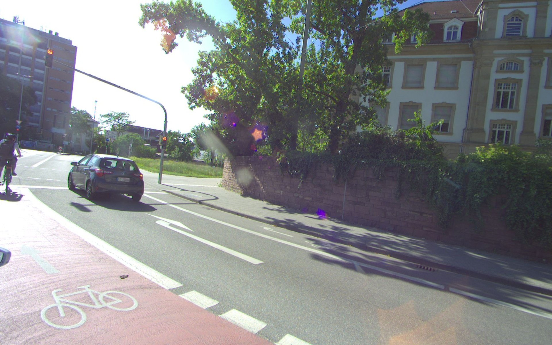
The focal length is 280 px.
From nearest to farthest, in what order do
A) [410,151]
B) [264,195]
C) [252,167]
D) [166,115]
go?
[410,151] → [264,195] → [252,167] → [166,115]

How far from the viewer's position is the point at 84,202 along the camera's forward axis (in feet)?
29.3

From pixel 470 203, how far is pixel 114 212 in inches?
413

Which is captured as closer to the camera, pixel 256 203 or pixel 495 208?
pixel 495 208

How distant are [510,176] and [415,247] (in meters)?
3.41

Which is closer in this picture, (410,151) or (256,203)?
(410,151)

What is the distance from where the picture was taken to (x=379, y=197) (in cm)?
1057

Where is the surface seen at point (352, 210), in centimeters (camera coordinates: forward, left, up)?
(1122, -298, -113)

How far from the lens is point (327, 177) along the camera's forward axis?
12140 mm

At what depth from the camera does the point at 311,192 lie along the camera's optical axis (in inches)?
501

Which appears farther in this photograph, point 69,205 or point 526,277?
point 69,205

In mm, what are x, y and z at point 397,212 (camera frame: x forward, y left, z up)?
(10108, -4295, -1122)

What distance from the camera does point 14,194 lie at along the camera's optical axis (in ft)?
28.2

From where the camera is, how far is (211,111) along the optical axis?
18066mm

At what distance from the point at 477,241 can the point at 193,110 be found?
43.1ft

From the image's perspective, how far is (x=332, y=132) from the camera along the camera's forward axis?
19.4 metres

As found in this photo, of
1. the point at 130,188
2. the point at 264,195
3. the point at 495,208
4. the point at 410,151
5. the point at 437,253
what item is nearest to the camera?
the point at 437,253

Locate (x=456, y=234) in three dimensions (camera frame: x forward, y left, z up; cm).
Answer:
(896, -568, -166)

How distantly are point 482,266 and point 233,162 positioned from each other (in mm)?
15906

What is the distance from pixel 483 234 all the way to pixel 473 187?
1361 mm

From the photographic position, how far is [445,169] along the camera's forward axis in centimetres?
910

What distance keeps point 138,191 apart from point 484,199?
1121 centimetres

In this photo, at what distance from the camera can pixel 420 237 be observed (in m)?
9.57
